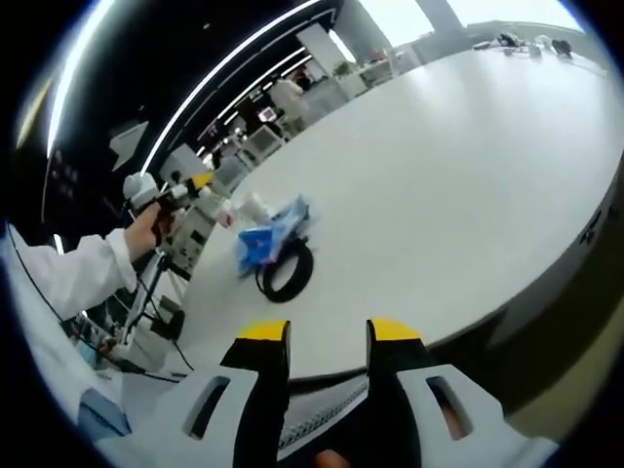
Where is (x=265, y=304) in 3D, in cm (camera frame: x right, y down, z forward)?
(-9.1, 12.1, 30.2)

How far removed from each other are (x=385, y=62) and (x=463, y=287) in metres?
3.476

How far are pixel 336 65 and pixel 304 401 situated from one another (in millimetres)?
4115

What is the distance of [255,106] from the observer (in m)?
2.869

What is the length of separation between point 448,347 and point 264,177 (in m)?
0.890

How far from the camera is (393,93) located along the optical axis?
671 millimetres

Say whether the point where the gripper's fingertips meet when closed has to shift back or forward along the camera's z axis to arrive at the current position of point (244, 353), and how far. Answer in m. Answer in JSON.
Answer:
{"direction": "back", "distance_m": 0.057}

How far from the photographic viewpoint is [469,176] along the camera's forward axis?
22.0cm

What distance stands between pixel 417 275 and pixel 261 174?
3.087ft

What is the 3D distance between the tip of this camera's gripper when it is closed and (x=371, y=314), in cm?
8.3

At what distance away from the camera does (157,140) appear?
3.255 metres

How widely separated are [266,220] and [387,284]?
0.357 metres

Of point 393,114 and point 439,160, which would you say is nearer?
point 439,160

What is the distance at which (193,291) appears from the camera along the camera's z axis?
55.4cm

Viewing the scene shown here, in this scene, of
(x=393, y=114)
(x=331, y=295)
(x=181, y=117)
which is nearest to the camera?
(x=331, y=295)

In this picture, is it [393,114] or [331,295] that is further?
[393,114]

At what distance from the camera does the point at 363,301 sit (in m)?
0.210

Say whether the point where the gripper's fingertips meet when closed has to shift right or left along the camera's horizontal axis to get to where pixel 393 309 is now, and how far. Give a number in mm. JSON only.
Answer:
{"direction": "right", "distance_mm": 57}

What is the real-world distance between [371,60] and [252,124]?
2337mm

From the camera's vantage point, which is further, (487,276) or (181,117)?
(181,117)

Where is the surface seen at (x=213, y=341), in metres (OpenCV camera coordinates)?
(-0.216, 0.223, 0.318)

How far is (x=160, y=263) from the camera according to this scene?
1.772 feet

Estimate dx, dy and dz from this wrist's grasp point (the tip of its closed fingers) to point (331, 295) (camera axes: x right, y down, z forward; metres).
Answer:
(-0.001, 0.027, 0.114)

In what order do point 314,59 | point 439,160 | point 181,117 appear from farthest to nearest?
point 314,59 > point 181,117 > point 439,160

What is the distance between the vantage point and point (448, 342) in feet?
0.431

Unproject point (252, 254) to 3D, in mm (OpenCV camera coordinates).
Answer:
(-140, 53, 387)

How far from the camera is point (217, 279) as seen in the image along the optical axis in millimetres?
485
